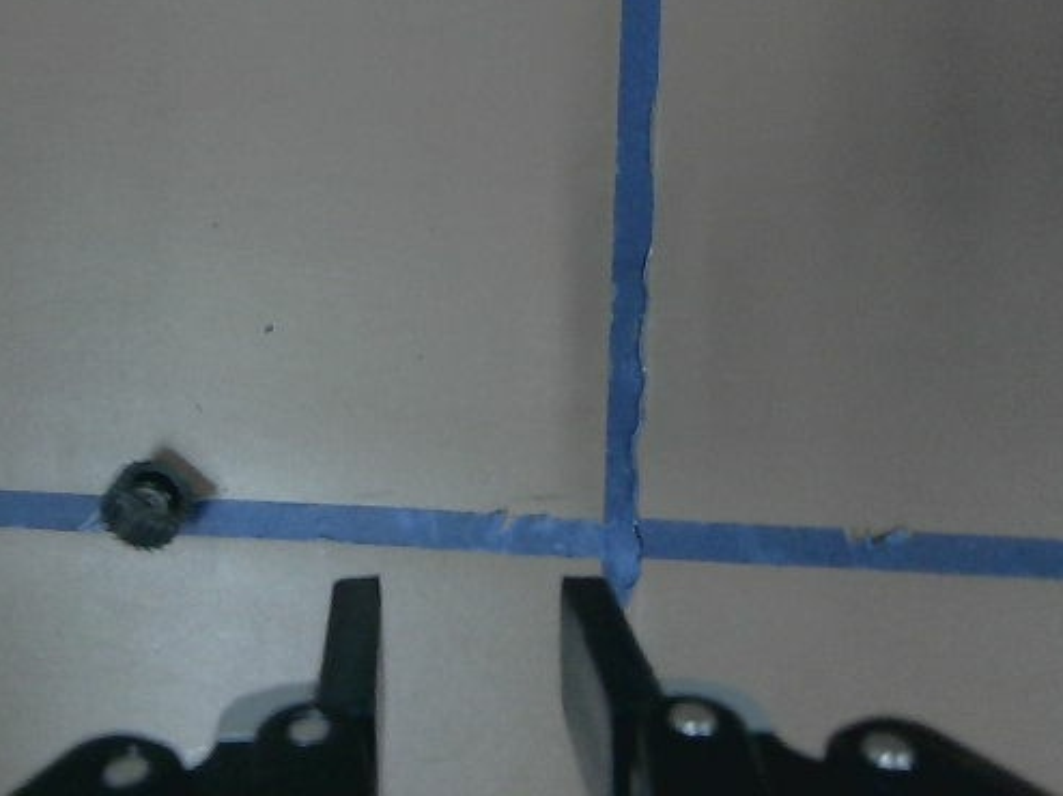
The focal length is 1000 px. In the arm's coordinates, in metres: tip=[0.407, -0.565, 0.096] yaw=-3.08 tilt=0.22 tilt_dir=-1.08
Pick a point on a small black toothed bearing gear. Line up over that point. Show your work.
Small black toothed bearing gear: at (145, 506)
Going straight down, the gripper lands at: (480, 535)
Offset right in the picture ~ -0.088 m
Offset up in the picture ~ 0.009 m
Picture right, in the arm's axes = (cos(yaw), sin(yaw)) = (cos(-3.08), sin(-3.08)) = (-0.998, -0.062)
Picture up, in the arm's axes = (-sin(yaw), cos(yaw)) = (0.062, -0.998)
Move = offset right * picture right + offset up * picture up = -0.088 * (-0.998, -0.062) + 0.009 * (0.062, -0.998) = (0.088, -0.004) m
Target = tip + move = (0.407, -0.565) + (0.088, -0.004) = (0.495, -0.569) m
Distance to move = sqrt(0.088**2 + (-0.004)**2) = 0.088 m
Already lined up (within 0.02 m)? 0.088 >= 0.02, so no
